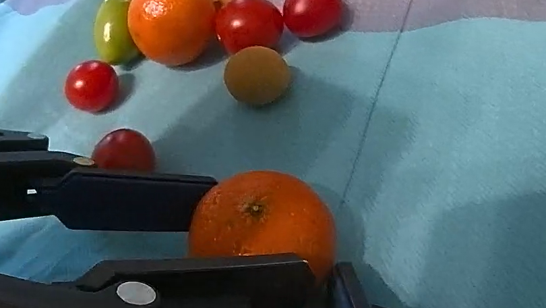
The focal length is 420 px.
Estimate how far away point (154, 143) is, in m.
0.177
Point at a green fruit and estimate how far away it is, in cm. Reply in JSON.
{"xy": [114, 40], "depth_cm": 20.3}
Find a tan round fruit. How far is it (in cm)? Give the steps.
Pixel: (256, 73)
Edges: (229, 92), (283, 59)
Span in pixels = √((283 - 229)² + (92 - 59)²) = 63 px
True span ≈ 2.6 cm
Distance = focal length · true span / span in pixels = 420 · 2.6 / 63 = 17.3 cm
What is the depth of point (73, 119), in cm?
19.8
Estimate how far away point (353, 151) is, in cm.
14.6
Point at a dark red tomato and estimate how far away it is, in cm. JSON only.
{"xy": [91, 86], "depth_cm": 19.0}
